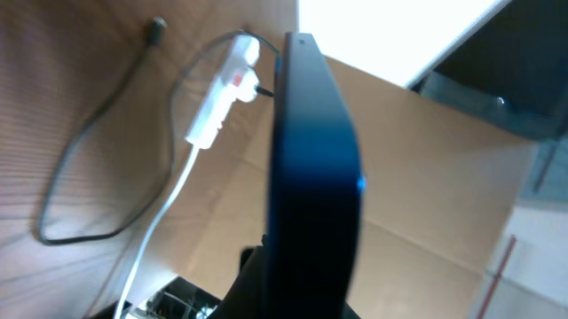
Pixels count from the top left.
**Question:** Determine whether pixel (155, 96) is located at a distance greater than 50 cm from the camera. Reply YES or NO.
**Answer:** NO.

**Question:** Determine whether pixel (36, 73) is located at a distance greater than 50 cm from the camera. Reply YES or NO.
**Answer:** NO.

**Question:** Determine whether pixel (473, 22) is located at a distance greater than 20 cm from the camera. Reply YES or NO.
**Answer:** YES.

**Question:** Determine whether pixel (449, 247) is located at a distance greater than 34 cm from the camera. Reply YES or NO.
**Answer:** YES.

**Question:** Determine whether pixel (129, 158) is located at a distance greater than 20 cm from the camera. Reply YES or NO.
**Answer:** YES.

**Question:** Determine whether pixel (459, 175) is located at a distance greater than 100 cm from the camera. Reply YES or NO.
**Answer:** NO.

